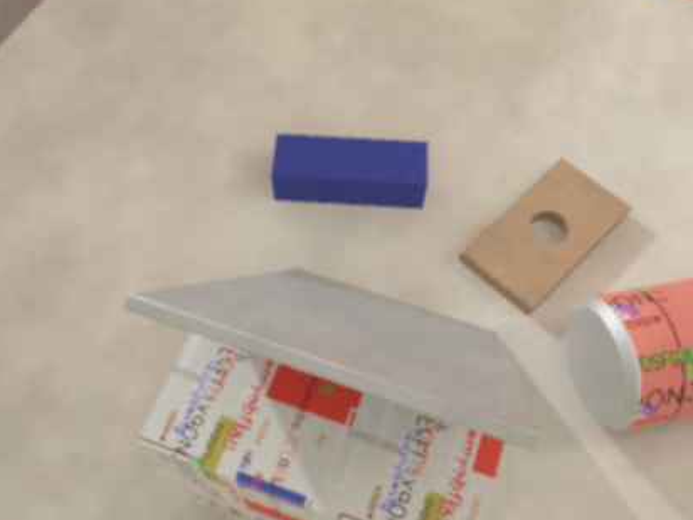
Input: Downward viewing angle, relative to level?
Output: 60 degrees
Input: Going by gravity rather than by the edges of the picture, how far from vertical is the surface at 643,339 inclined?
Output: 85 degrees
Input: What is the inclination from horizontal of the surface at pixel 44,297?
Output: 0 degrees
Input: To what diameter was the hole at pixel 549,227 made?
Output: 2.3 centimeters
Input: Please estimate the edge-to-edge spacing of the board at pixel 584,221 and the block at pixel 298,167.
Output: 3.8 centimeters
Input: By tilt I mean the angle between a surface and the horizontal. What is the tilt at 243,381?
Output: 0 degrees
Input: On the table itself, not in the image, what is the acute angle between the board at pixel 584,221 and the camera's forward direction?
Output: 42 degrees
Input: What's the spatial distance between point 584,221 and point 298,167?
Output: 16.8 centimeters
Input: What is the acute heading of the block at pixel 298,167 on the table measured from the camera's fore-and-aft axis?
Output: 89 degrees
